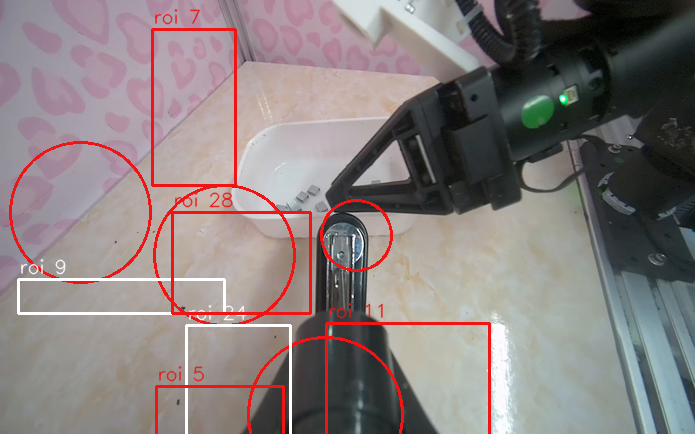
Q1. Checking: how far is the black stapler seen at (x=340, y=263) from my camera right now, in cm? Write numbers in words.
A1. Thirteen centimetres.

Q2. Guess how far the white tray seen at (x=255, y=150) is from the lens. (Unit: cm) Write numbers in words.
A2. Thirty-five centimetres.

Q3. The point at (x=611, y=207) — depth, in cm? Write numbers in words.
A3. Thirty centimetres.

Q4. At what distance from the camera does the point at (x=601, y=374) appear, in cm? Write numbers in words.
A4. Twenty-two centimetres.

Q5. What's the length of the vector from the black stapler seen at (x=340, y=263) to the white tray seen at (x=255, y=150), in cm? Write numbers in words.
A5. Twenty-eight centimetres.

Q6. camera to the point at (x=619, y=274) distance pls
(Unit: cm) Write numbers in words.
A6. Twenty-six centimetres.

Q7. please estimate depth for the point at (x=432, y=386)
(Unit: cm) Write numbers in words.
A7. Twenty-three centimetres.

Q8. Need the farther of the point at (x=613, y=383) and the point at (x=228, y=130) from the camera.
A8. The point at (x=228, y=130).

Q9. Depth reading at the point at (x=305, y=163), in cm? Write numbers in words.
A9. Forty centimetres.

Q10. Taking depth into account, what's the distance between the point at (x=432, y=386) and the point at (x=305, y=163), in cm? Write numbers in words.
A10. Thirty-two centimetres.

